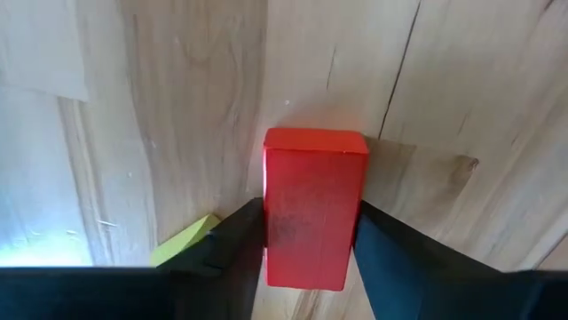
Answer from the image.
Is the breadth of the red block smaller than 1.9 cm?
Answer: No
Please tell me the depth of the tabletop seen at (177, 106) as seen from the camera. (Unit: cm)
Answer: 9.3 cm
